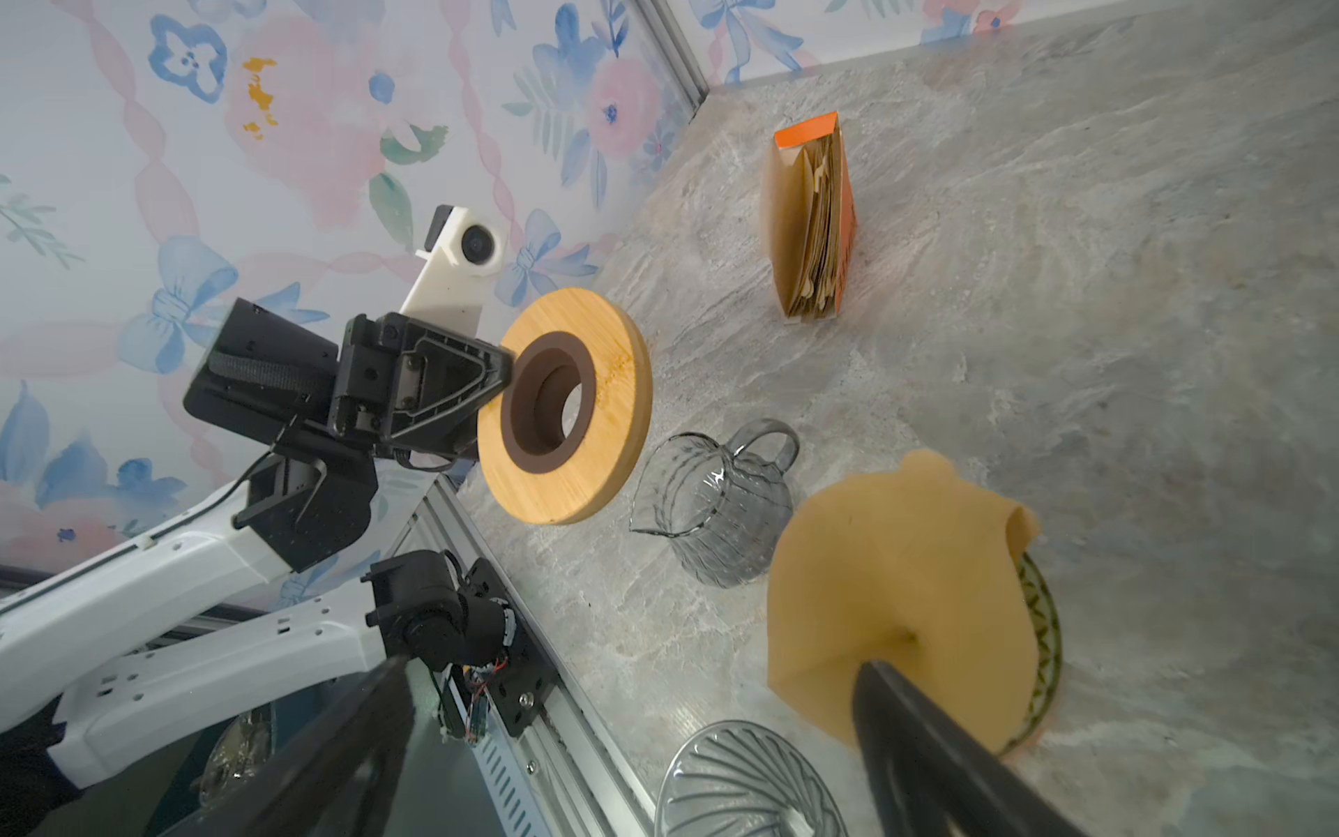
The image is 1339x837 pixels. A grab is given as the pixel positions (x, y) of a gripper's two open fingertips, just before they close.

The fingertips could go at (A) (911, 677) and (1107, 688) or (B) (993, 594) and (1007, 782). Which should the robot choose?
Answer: A

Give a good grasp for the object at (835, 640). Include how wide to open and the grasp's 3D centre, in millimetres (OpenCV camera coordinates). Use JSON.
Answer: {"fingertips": [[890, 657], [1130, 674]], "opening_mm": 67, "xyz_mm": [127, 81, 164]}

